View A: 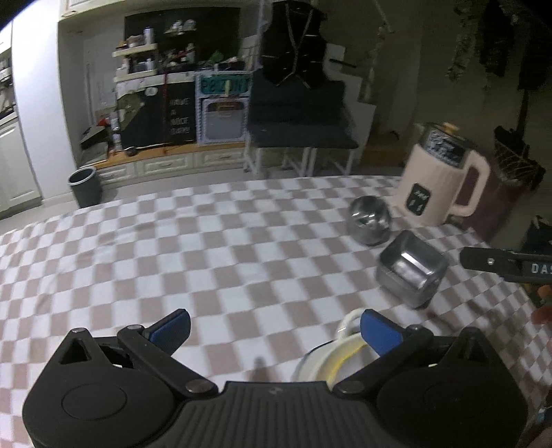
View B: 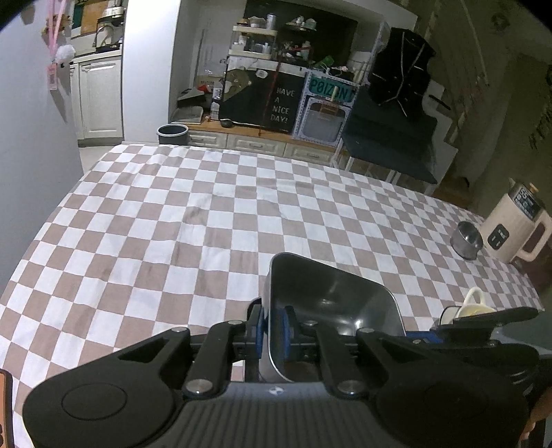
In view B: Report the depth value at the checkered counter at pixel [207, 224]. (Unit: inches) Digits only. 15
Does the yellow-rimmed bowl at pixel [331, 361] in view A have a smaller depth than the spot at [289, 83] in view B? yes
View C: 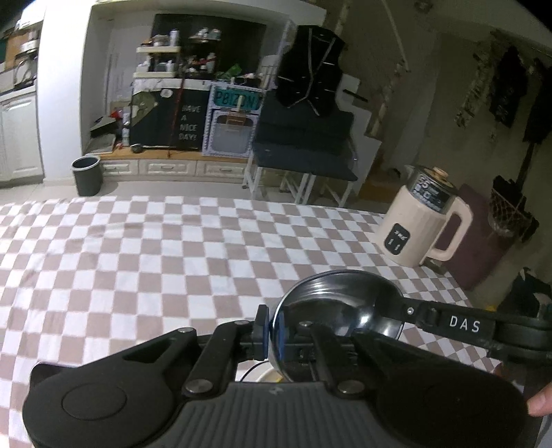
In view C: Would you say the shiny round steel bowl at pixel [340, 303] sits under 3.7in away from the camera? no
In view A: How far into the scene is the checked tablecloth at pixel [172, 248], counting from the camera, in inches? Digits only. 15
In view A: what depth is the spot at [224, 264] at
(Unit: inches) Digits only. 15
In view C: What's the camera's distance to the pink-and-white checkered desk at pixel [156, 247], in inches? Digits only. 16
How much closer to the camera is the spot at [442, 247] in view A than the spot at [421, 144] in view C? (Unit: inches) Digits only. 79
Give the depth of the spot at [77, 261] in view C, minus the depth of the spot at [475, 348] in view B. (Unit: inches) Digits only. 9
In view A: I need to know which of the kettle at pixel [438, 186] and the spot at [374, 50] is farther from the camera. spot at [374, 50]
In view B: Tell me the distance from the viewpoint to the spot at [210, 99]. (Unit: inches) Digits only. 75
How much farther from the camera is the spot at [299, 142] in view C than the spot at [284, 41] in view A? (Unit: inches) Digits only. 22
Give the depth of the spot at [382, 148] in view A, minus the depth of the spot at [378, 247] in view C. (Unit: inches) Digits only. 75
